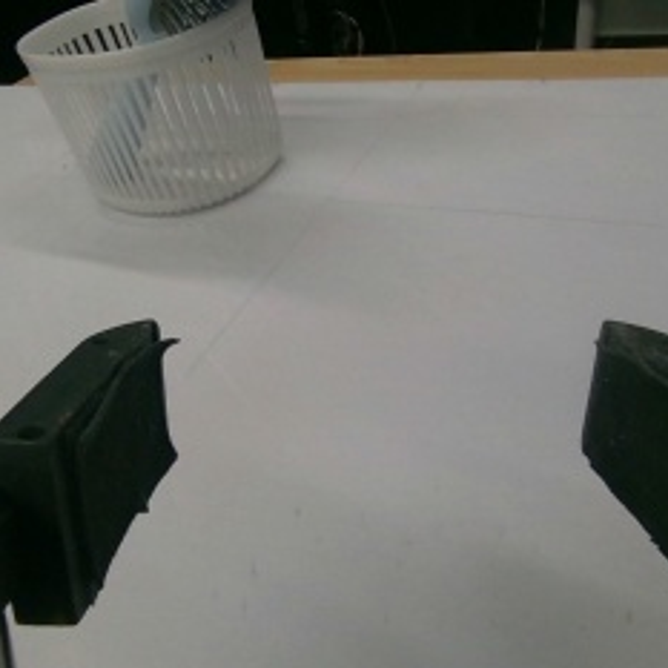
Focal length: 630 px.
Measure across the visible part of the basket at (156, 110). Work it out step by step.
Physical size ≈ 11.5 cm
Edges: (60, 127), (266, 76)
Size in pixels = √((266 − 60)² + (127 − 76)²) = 212 px
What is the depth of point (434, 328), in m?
0.249
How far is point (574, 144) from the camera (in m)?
0.329
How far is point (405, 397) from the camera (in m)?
0.227
